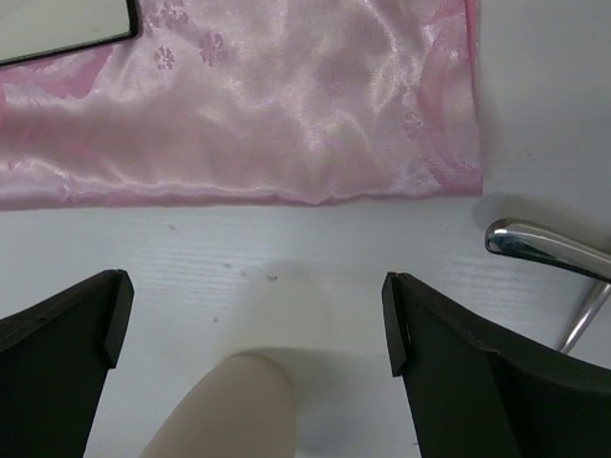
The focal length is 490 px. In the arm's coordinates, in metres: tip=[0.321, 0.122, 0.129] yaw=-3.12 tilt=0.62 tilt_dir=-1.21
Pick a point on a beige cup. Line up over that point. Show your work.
Beige cup: pixel (225, 448)
Going straight down, the gripper lands at: (312, 198)
Error right in the picture ≈ -0.023 m
Error up in the picture ≈ -0.096 m
Picture right, in the arm's axes = (cos(yaw), sin(yaw)) = (cos(-3.12), sin(-3.12)) = (-1.000, -0.022)
Picture up, in the arm's axes = (-sin(yaw), cos(yaw)) = (0.022, -1.000)
Move = error right * picture right + error up * picture up = -0.023 * (-1.000, -0.022) + (-0.096) * (0.022, -1.000) = (0.021, 0.097) m
Target = tip + move = (0.321, 0.122) + (0.021, 0.097) = (0.342, 0.219) m
Length of the move = sqrt(0.021^2 + 0.097^2) = 0.099 m
Lined up to begin with (within 0.02 m)? 0.099 >= 0.02, so no
